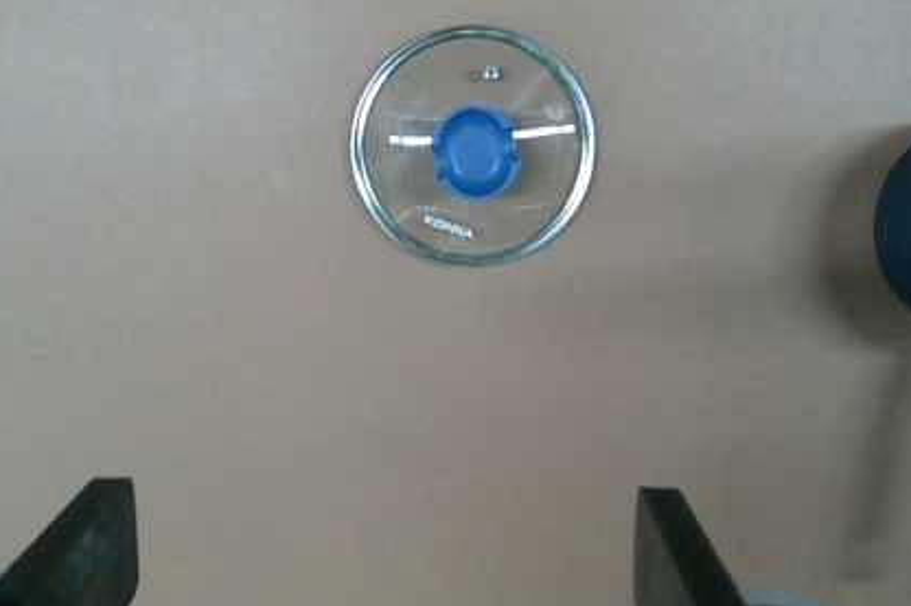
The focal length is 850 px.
Operator: Distance between end-effector fingertips and the lid (m)? No need to be exact.
Robot: 0.41 m
